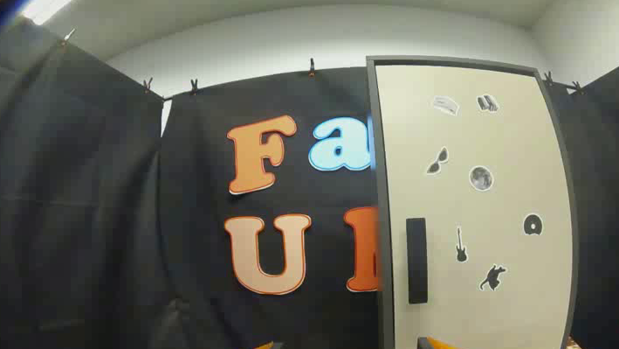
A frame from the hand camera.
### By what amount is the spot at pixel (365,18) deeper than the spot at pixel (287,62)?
Approx. 0.47m.

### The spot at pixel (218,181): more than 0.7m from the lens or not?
Yes.

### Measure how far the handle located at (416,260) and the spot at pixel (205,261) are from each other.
Approx. 0.92m.

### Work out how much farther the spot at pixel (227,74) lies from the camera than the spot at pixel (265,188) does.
Approx. 0.33m.

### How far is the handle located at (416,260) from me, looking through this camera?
Approx. 0.38m.

